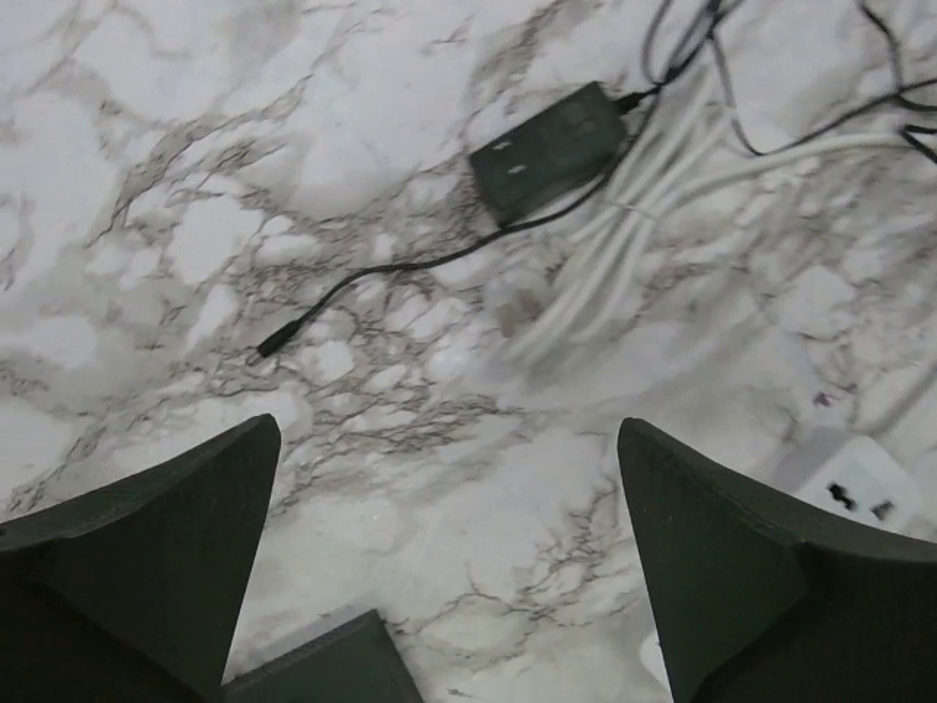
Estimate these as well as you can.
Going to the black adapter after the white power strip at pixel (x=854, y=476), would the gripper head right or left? Left.
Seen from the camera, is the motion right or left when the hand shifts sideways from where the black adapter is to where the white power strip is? Right.
